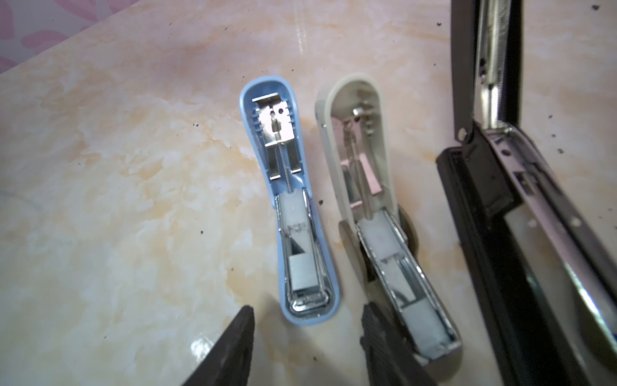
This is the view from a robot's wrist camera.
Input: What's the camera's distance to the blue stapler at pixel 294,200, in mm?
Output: 114
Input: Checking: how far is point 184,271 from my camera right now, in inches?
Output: 4.7
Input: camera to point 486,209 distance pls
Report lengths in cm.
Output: 9.9
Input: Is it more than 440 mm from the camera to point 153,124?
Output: No.
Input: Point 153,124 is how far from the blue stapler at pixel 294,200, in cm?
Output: 16.0
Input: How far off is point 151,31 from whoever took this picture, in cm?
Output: 28.8
